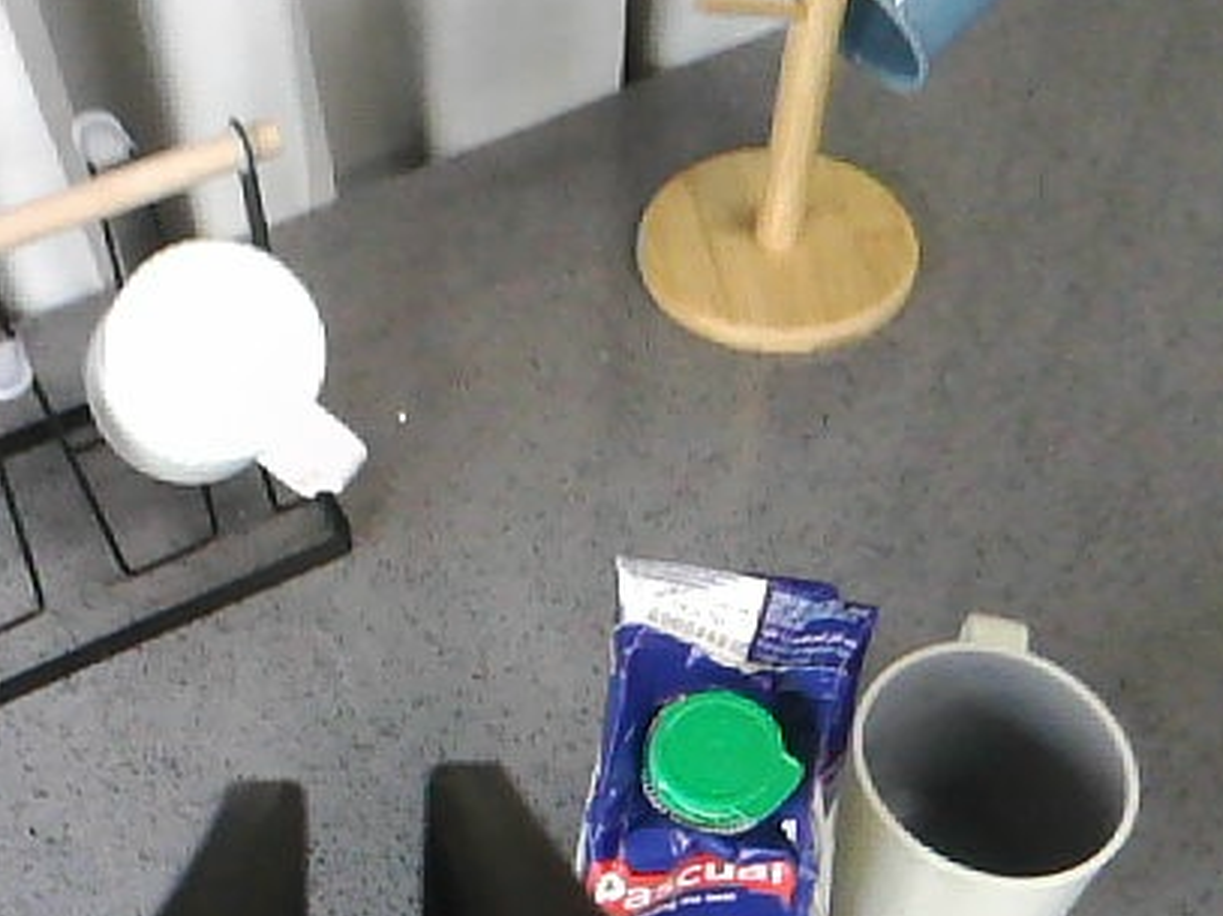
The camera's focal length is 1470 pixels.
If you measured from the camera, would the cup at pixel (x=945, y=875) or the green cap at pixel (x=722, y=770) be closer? green cap
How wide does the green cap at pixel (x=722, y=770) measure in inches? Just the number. 1.4
